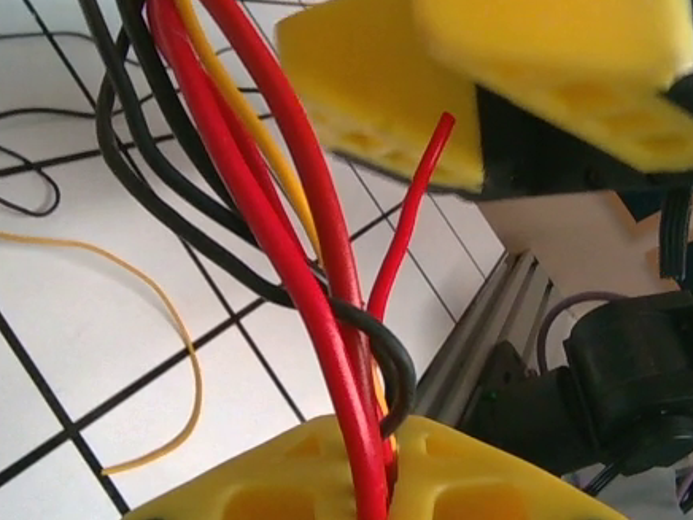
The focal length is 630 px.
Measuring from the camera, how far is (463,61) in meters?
0.088

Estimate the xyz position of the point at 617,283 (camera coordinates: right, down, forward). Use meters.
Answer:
(0.295, 0.026, 0.680)

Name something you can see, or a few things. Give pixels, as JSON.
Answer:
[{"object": "yellow wire", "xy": [196, 371]}]

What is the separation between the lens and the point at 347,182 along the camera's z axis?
1.511 feet

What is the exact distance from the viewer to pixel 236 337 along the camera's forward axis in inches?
11.88

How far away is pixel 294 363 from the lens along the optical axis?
1.063 ft

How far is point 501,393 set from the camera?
1.399 ft

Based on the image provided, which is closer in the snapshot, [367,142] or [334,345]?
[334,345]

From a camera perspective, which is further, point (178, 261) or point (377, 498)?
point (178, 261)

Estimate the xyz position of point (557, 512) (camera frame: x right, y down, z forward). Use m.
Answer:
(0.022, 0.026, 0.067)

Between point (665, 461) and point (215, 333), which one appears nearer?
point (215, 333)

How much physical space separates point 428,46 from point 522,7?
14 mm

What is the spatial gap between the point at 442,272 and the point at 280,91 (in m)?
0.445

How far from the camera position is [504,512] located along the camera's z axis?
0.234 feet

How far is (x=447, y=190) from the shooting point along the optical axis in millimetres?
164

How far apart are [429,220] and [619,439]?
242 millimetres

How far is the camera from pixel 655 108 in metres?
0.090

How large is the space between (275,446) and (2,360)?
171mm
